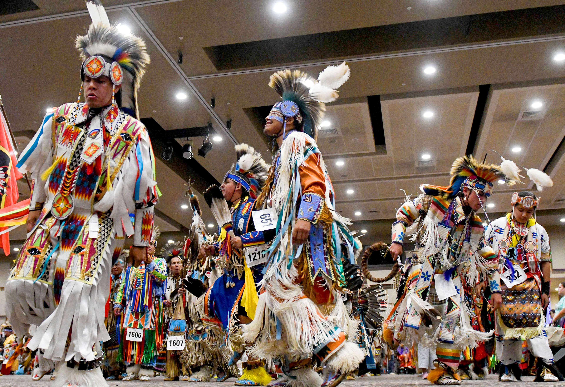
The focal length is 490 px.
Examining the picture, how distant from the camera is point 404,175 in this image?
12.1m

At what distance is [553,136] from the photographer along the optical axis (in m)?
9.73

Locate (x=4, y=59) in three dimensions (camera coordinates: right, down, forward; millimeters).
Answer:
(-4096, -1977, 7211)

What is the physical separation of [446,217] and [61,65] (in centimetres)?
634

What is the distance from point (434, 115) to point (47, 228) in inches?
313

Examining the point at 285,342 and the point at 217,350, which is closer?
the point at 285,342

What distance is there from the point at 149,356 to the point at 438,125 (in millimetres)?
6590

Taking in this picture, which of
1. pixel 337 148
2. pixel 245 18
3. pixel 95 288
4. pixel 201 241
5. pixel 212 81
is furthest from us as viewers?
pixel 337 148

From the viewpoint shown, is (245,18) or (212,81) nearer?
(245,18)

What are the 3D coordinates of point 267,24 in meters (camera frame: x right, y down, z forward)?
(-0.20, -2.27, 6.58)

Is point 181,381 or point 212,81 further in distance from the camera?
point 212,81

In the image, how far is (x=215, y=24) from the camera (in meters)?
6.51

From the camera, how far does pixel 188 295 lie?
549 centimetres

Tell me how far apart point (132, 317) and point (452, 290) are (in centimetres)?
378

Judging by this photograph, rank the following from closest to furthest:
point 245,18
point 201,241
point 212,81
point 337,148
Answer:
point 201,241 → point 245,18 → point 212,81 → point 337,148

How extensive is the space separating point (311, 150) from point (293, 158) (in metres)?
0.11

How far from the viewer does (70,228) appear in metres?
2.13

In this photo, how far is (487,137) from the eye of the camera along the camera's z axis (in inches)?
385

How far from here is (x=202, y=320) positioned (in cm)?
419

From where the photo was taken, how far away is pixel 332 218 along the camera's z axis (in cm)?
258

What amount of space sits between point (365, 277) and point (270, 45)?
3.78 meters

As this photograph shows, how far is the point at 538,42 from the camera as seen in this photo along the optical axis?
22.2 feet

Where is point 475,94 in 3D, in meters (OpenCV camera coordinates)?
(3.22, -1.66, 8.16)
